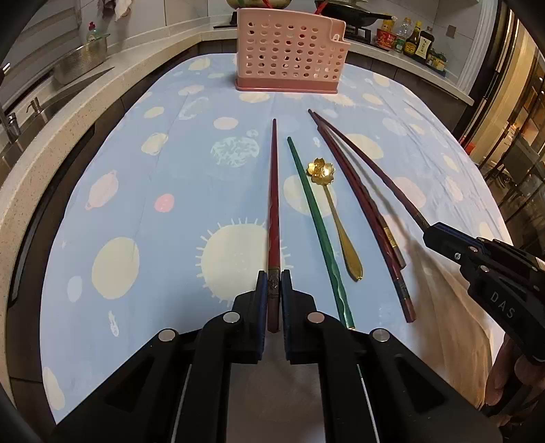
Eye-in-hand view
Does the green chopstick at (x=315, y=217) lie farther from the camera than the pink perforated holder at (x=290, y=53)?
nope
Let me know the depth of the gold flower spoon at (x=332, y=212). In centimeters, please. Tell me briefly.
In camera coordinates, the gold flower spoon at (x=332, y=212) has a depth of 17.9 centimeters.
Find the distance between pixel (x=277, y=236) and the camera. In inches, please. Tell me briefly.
Along the camera's viewing axis, pixel (x=277, y=236) is 6.2 inches out.
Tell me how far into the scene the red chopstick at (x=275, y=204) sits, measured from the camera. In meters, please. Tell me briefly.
The distance between the lens and the red chopstick at (x=275, y=204) is 0.176 meters.
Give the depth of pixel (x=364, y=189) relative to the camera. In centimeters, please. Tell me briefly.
From the lens, pixel (x=364, y=189) is about 19.2 centimeters away.
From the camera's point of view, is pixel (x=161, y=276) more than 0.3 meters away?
nope
